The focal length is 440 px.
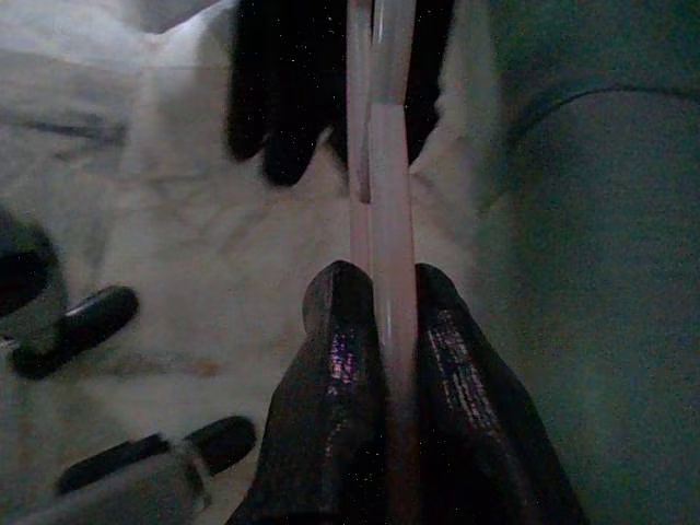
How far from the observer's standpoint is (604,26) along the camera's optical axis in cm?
47.8

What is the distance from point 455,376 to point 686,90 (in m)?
0.533

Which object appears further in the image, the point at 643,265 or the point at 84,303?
the point at 84,303

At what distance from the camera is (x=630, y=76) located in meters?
0.450

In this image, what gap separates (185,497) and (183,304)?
414mm

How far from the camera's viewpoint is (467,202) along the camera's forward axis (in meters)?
0.850

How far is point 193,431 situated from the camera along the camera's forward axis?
62.5cm

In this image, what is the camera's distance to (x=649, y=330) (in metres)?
0.375

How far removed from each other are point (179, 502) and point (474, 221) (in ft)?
2.243

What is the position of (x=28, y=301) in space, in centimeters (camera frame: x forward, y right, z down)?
(38.9, -28.3, 3.7)

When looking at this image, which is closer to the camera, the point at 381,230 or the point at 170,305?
the point at 381,230

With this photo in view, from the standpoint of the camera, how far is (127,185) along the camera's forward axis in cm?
74.8

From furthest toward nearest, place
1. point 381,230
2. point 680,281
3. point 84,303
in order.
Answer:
1. point 84,303
2. point 680,281
3. point 381,230

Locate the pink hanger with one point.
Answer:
[382, 253]

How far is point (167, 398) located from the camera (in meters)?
0.647

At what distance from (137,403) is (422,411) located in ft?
2.234

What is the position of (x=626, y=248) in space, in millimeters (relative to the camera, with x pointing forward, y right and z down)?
(406, 257, -10)

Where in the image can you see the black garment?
[273,97]

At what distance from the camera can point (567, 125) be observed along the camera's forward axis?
47.5 cm
